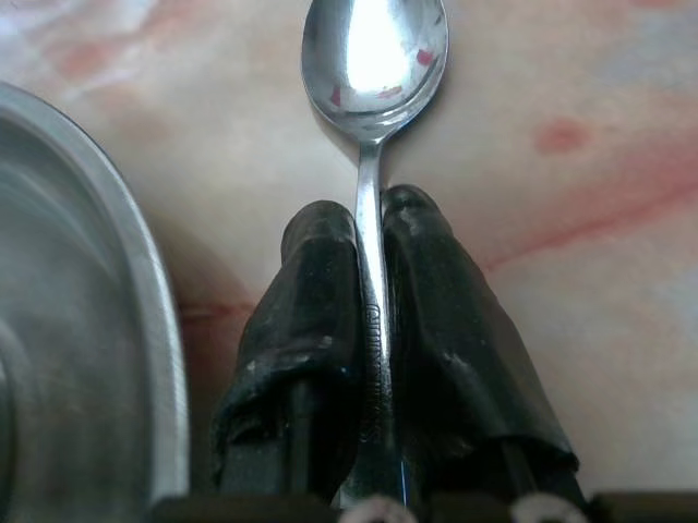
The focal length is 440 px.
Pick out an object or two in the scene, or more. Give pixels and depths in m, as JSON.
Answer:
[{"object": "shiny steel spoon", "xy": [375, 64], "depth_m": 0.119}]

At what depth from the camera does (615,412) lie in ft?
0.261

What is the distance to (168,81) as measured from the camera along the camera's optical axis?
0.455ft

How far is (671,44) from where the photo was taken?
11.2 centimetres

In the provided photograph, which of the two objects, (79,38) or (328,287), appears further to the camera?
(79,38)

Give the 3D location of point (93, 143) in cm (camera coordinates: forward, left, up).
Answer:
(8.5, 4.9, 2.3)

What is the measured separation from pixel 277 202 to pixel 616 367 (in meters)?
0.083

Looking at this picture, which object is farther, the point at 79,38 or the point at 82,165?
the point at 79,38

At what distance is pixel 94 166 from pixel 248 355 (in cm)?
5.0

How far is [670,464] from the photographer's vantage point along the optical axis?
75mm

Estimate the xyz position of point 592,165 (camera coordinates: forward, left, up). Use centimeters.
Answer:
(10.3, -5.9, 2.2)

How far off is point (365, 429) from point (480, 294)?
0.098 feet

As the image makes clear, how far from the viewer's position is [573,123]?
10.8 centimetres

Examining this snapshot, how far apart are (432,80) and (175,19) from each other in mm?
98

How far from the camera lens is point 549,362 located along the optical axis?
0.085 m

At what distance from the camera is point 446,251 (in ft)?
0.251

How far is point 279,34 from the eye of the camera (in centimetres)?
13.1

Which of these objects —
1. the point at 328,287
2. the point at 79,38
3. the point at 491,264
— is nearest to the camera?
the point at 328,287
